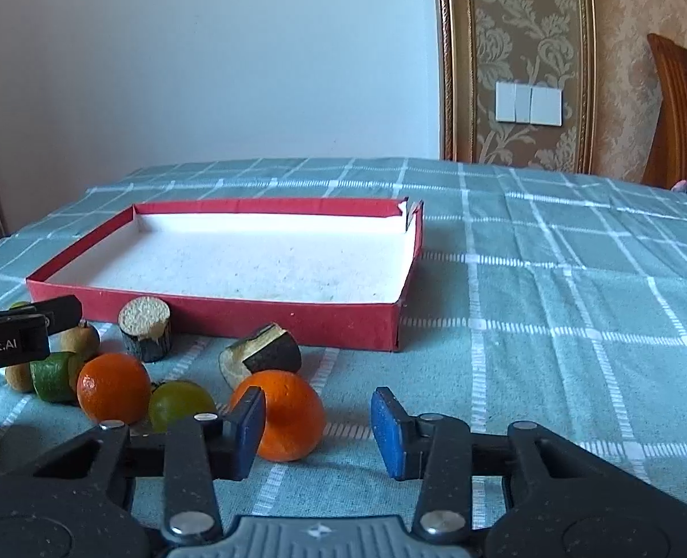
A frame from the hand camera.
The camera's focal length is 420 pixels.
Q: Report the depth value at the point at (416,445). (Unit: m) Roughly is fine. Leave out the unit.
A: 0.09
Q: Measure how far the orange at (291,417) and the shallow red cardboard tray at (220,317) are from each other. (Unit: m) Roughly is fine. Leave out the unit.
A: 0.11
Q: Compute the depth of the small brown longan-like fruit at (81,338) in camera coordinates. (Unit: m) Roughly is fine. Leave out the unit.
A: 0.25
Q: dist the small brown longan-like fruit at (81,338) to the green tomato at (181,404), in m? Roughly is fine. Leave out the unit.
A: 0.12
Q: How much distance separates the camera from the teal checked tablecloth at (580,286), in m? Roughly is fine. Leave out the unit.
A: 0.32
